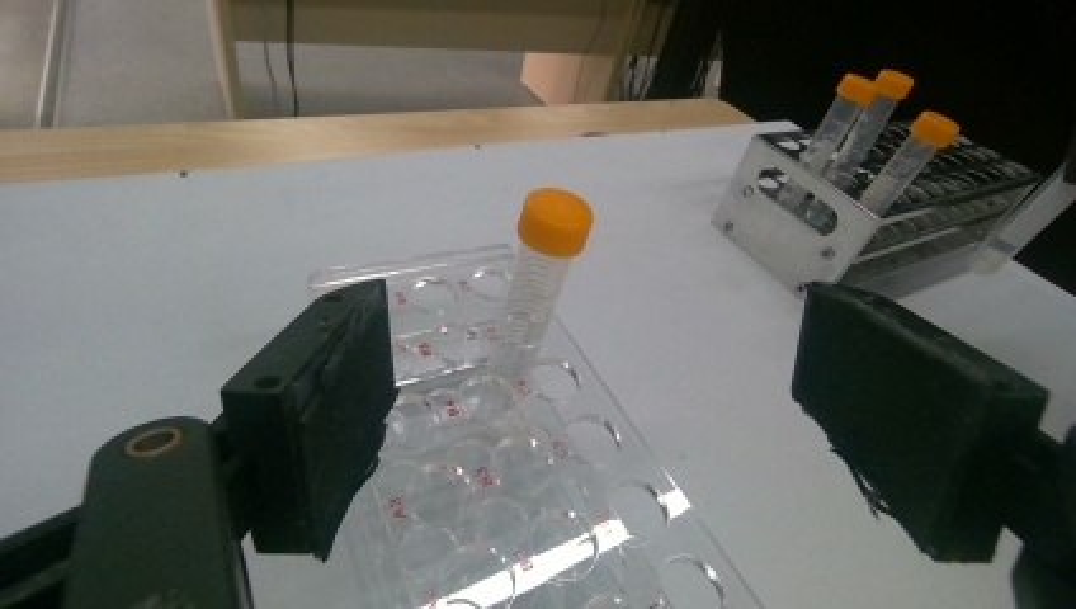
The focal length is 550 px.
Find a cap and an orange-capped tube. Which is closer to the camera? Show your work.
Cap: at (894, 82), depth ≈ 34.2 cm
Orange-capped tube: at (554, 216), depth ≈ 15.6 cm
Comparison: 15.6 < 34.2
Answer: orange-capped tube
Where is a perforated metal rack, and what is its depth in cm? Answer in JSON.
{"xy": [909, 247], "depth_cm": 38.6}
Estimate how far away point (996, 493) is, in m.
0.068
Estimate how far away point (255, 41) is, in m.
1.308
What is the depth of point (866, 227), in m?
0.322
